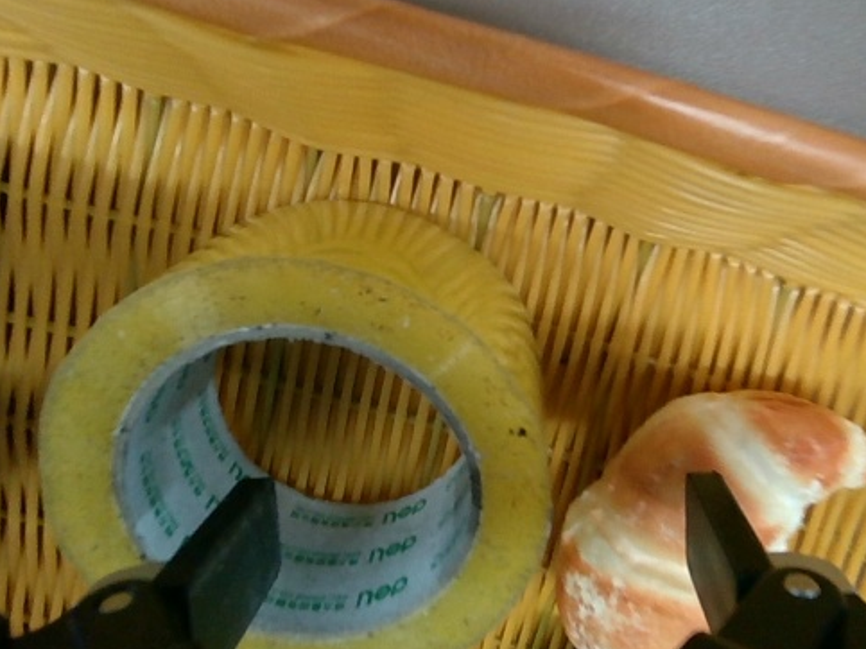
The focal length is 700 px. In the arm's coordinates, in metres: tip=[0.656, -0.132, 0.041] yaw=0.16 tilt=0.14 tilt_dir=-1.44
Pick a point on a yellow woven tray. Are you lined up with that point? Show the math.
Yellow woven tray: pixel (705, 230)
Going straight down, the gripper lands at: (483, 484)
Error right in the picture ≈ 0.053 m
Error up in the picture ≈ 0.058 m
Picture right, in the arm's axes = (cos(yaw), sin(yaw)) = (cos(0.16), sin(0.16)) = (0.987, 0.159)
Picture up, in the arm's axes = (-sin(yaw), cos(yaw)) = (-0.159, 0.987)
Move = error right × picture right + error up × picture up = 0.053 × (0.987, 0.159) + 0.058 × (-0.159, 0.987) = (0.043, 0.066) m
Target = tip + move = (0.656, -0.132) + (0.043, 0.066) = (0.699, -0.066) m
Distance to move = √(0.043² + 0.066²) = 0.079 m
Lined up (within 0.02 m)? 0.079 ≥ 0.02, so no
